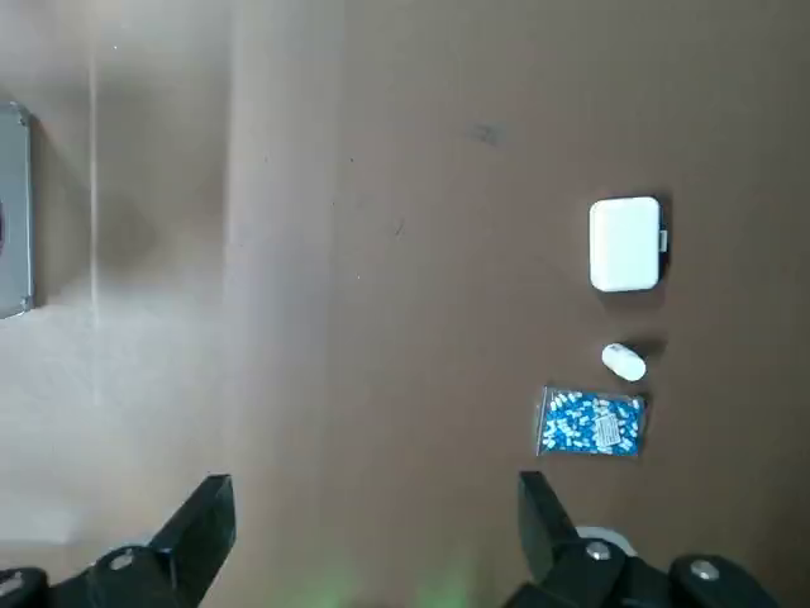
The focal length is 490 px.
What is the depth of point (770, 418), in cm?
64.3
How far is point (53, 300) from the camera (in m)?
0.618
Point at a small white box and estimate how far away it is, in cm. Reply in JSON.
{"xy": [628, 240], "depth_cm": 56.6}
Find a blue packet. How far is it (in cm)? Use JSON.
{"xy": [577, 421], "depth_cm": 63.6}
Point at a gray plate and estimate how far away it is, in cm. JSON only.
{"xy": [15, 218], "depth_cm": 57.1}
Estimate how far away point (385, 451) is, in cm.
65.3
